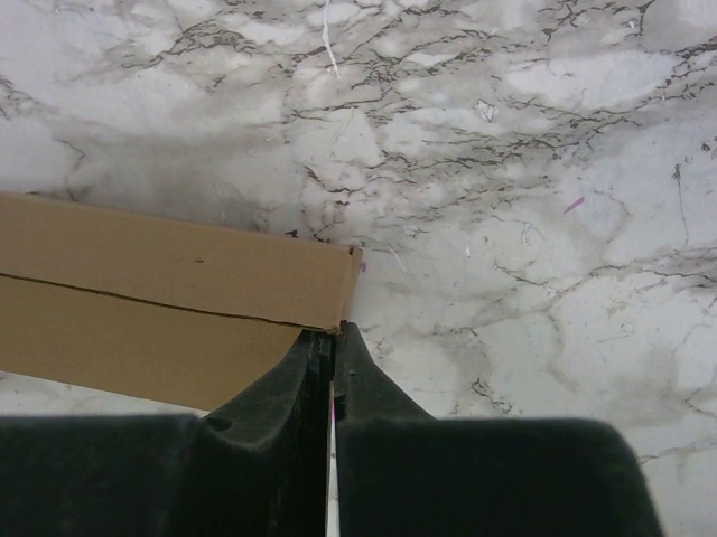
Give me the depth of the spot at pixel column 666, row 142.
9.2 in
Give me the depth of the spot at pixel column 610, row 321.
10.4 in
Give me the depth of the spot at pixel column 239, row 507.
1.7 in
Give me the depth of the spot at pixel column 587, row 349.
10.6 in
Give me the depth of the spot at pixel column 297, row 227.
10.1 in
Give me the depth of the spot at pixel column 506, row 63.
9.0 in
